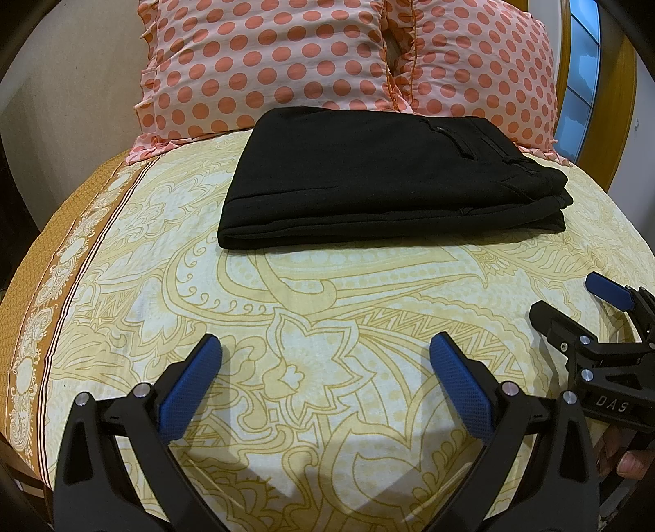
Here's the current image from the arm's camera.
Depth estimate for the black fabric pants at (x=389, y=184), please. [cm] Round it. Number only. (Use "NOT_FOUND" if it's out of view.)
16
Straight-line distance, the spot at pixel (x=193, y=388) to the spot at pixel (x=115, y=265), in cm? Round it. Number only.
15
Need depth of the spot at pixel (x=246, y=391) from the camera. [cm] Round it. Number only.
10
